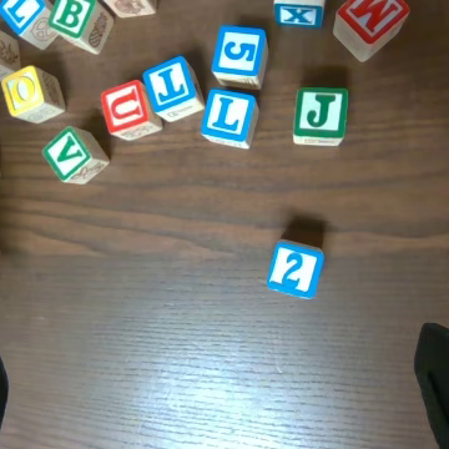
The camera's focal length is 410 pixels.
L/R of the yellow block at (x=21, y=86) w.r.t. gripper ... Left
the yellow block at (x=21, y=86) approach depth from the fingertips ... 23.4 centimetres
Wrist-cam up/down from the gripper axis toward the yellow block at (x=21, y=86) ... Up
